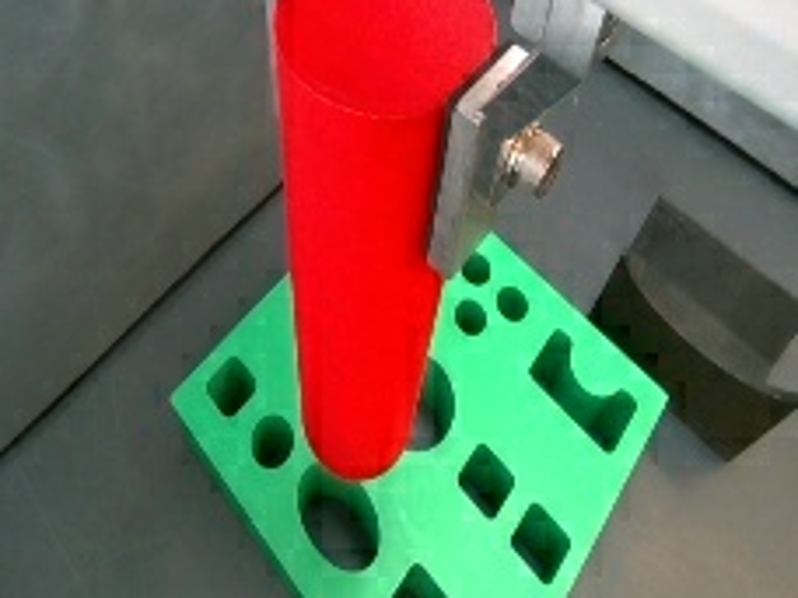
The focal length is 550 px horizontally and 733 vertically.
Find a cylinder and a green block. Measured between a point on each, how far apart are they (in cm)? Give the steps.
Cylinder: at (376, 40), depth ≈ 12.4 cm
Green block: at (477, 536), depth ≈ 31.4 cm
Gap across the image ≈ 16.9 cm
Depth gap = 31.4 - 12.4 = 19.0 cm
Straight-line distance = √(gap across the image² + depth gap²) = √(16.9² + 19.0²) = 25.4 cm
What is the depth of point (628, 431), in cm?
34.2
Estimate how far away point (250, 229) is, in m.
0.472
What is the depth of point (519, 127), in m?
0.110
